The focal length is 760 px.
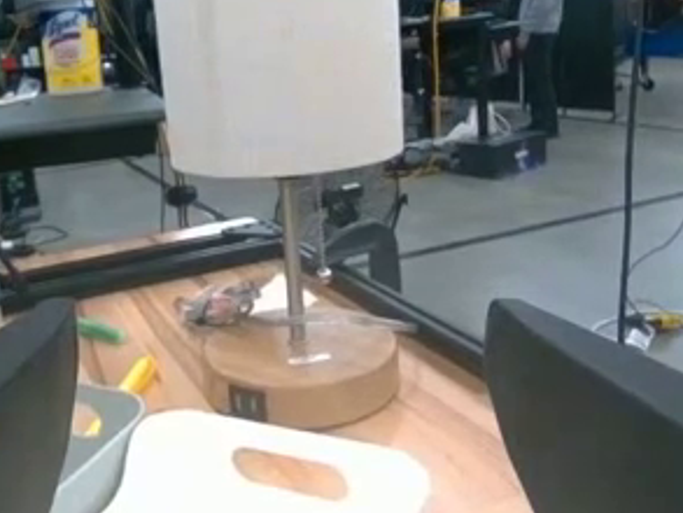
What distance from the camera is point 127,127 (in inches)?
40.28

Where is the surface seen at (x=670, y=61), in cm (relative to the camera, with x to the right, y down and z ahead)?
(259.0, -157.8, 645.5)

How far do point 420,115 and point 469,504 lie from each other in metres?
5.171

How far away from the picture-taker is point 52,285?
752 millimetres

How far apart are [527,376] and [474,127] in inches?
215.55

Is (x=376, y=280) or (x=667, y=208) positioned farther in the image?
(x=667, y=208)

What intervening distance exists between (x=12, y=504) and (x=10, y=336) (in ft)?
0.062

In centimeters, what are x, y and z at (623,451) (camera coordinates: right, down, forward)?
(2.8, 2.0, 8.4)

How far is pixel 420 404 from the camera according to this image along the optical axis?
533 mm

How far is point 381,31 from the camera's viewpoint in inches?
17.05

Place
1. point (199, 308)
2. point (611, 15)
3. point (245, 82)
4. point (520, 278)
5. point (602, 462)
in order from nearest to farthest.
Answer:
point (602, 462) → point (245, 82) → point (199, 308) → point (520, 278) → point (611, 15)

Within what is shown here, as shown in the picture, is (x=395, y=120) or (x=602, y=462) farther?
(x=395, y=120)

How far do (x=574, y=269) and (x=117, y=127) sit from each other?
8.825 feet

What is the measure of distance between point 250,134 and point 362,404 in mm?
199

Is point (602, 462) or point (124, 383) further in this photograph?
point (124, 383)

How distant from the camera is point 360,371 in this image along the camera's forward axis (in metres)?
0.509

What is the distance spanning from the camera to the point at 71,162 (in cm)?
101.1

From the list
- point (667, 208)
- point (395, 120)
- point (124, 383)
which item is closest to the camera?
point (395, 120)

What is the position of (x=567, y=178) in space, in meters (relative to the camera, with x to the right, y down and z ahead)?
(1.330, -0.482, 4.813)

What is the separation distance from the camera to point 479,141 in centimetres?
507.2

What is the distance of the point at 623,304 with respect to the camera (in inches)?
107.99

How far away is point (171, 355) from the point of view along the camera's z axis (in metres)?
0.614
